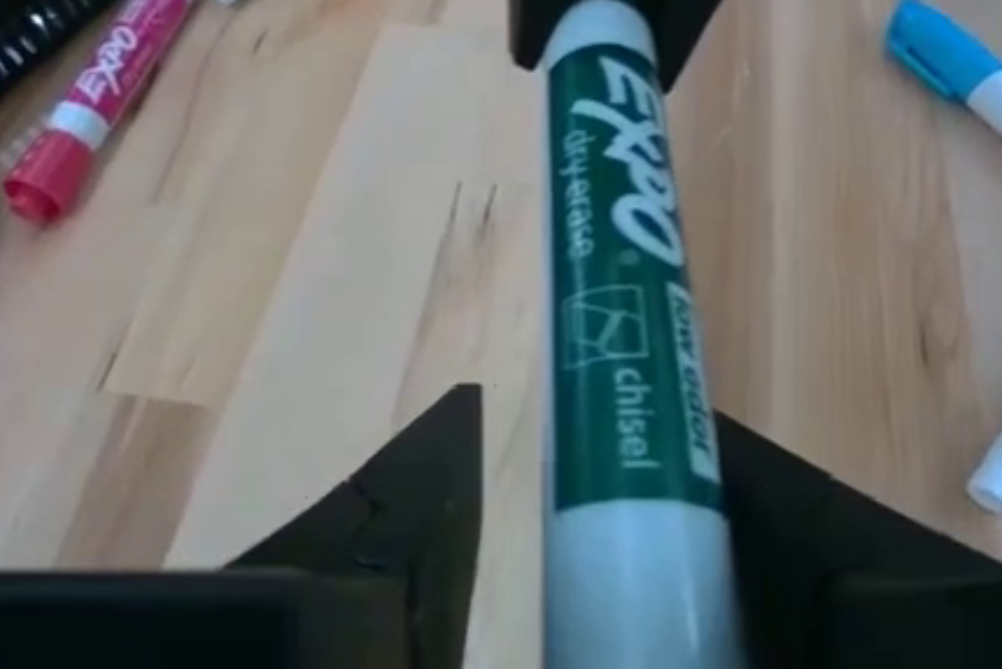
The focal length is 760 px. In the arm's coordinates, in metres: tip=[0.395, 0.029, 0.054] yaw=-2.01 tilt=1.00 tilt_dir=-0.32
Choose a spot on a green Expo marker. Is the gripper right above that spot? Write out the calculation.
Green Expo marker: pixel (630, 308)
Going straight down, the gripper lands at: (568, 423)
Offset right in the picture ≈ 0.011 m
Offset up in the picture ≈ -0.006 m (measured in the arm's xy plane; from this camera angle, the point appears above the landing spot)
Picture right, in the arm's axes = (cos(yaw), sin(yaw)) = (cos(-2.01), sin(-2.01)) = (-0.425, -0.905)
Picture up, in the arm's axes = (-sin(yaw), cos(yaw)) = (0.905, -0.425)
Move = offset right × picture right + offset up × picture up = 0.011 × (-0.425, -0.905) + (-0.006) × (0.905, -0.425) = (-0.010, -0.007) m
Target = tip + move = (0.395, 0.029) + (-0.010, -0.007) = (0.385, 0.022) m
Distance to move = √((-0.010)² + (-0.007)²) = 0.012 m
Lined up (within 0.02 m)? 0.012 < 0.02, so yes
